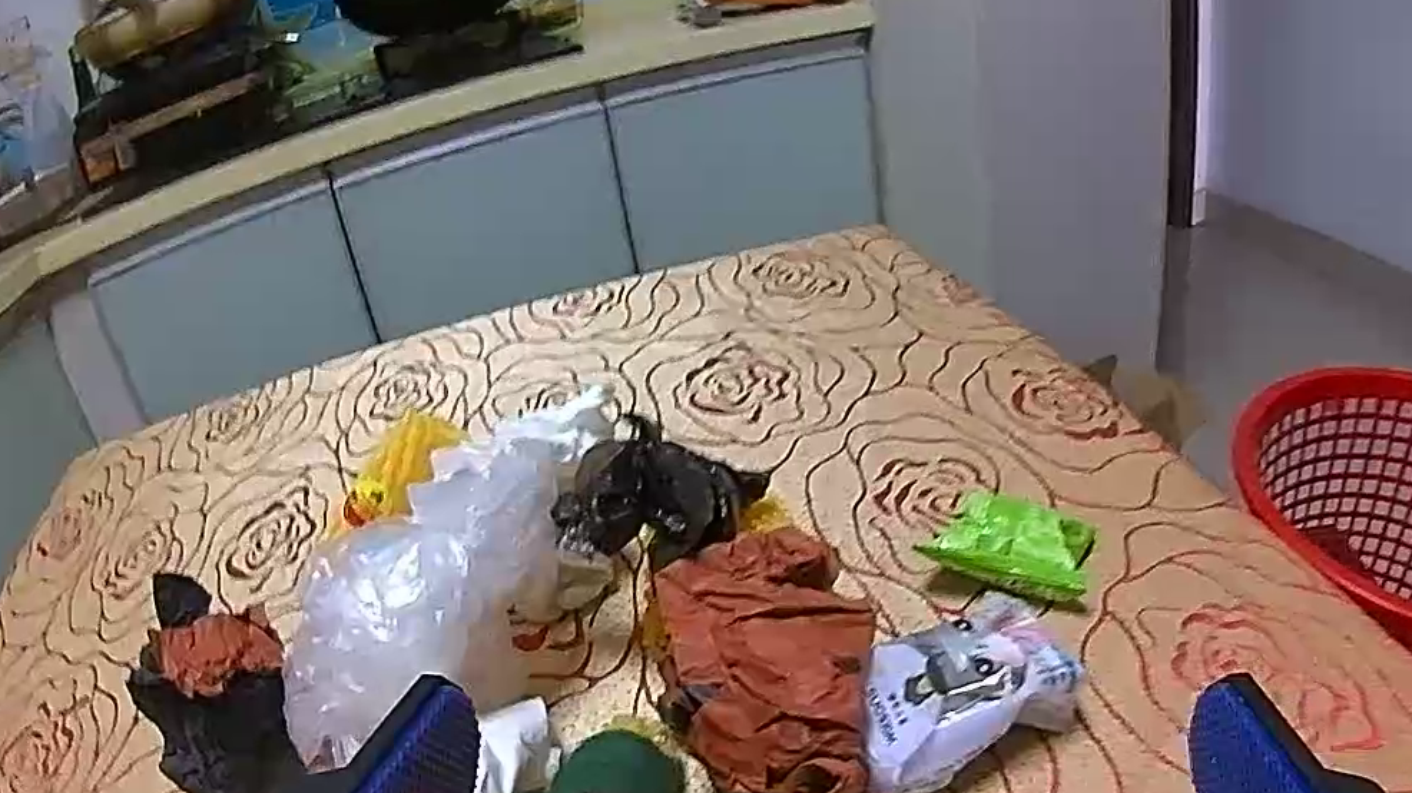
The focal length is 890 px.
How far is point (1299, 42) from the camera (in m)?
1.887
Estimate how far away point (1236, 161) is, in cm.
225.6
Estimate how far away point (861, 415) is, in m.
0.425
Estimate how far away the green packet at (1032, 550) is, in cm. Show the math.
True span ≈ 4.9 cm
Edges: (950, 523), (1079, 566)
Span in the image = √((1079 - 950)² + (566 - 523)²) = 136 px
Depth = focal length × true span / span in the image = 890 × 4.9 / 136 = 32.1 cm
